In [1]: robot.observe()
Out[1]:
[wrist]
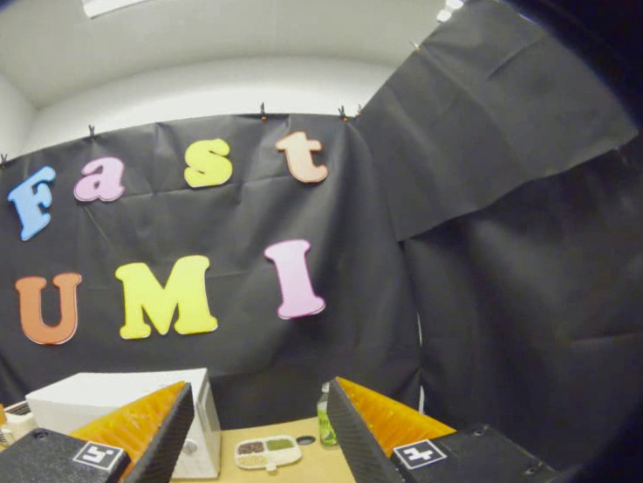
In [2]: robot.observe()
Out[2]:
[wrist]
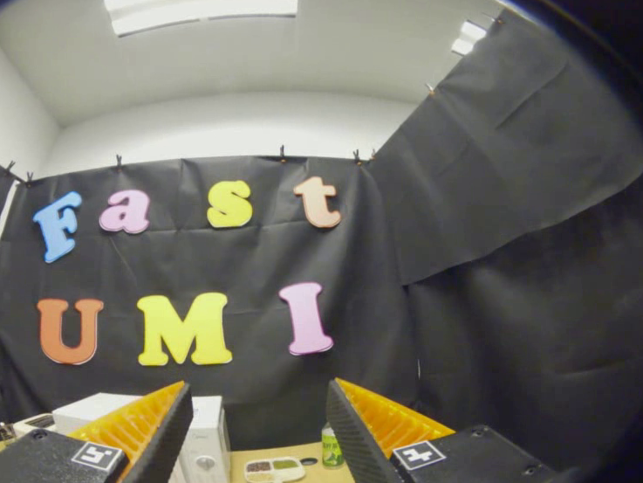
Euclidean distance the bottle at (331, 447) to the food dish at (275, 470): 17.6 cm
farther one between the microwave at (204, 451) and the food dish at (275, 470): the food dish
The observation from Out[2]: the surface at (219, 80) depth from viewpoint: 185.9 cm
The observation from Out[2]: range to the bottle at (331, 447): 55.9 cm
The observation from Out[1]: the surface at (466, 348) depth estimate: 78.7 cm
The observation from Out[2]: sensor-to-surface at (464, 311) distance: 86.3 cm
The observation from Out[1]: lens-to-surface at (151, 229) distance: 88.3 cm
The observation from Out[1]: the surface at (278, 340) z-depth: 89.7 cm
